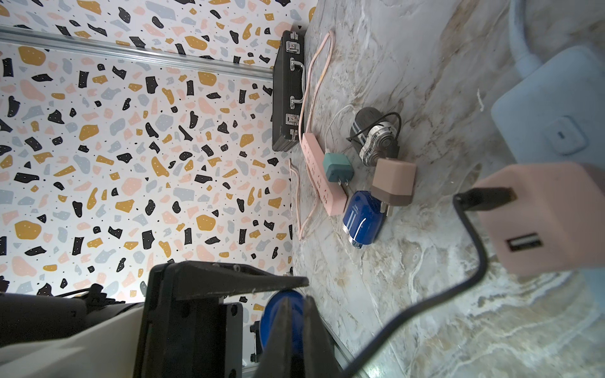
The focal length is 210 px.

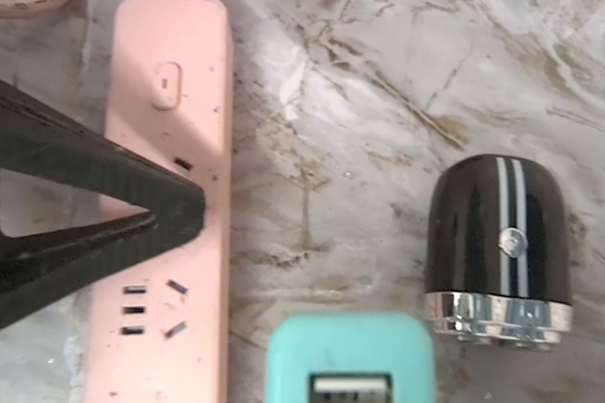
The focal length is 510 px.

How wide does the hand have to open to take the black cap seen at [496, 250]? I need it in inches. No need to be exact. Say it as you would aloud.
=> two inches
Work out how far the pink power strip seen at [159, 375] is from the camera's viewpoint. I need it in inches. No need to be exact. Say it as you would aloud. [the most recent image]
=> seven inches
